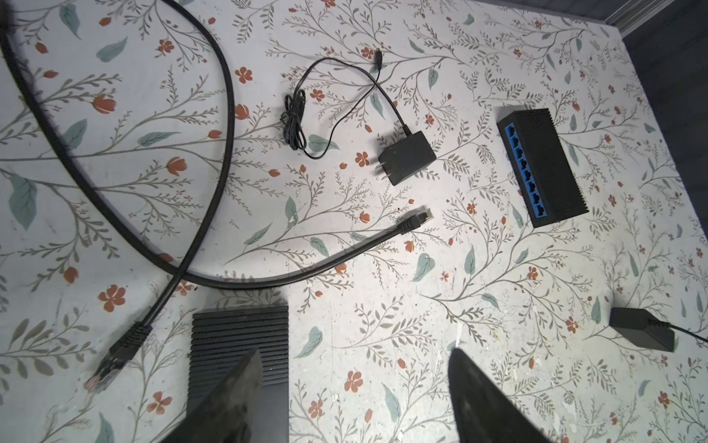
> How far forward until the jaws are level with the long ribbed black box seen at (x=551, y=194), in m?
0.220 m
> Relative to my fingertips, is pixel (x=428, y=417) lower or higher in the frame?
lower
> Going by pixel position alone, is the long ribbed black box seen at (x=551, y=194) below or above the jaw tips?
above
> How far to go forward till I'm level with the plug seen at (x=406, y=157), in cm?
19.4 cm
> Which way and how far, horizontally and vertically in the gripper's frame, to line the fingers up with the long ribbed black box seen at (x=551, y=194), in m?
right by 0.245 m, down by 0.021 m
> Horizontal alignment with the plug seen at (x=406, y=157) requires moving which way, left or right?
right
